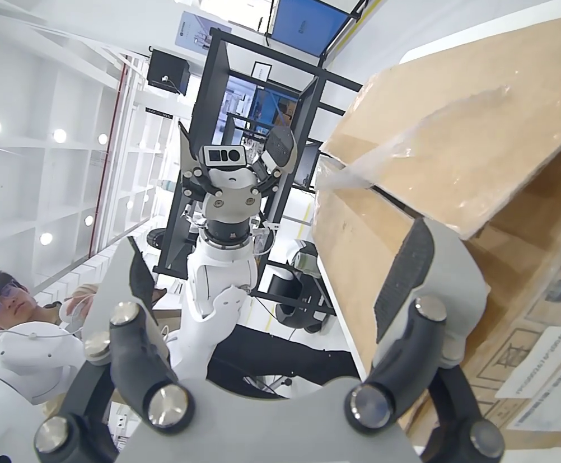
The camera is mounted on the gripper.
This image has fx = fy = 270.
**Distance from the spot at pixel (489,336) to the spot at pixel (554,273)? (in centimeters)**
4.1cm

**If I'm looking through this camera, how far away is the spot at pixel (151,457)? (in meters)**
0.058m

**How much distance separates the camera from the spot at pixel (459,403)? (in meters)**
0.073m

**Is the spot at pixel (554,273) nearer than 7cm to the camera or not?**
no

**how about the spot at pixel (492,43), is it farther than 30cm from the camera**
no

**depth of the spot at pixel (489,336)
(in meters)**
0.127m

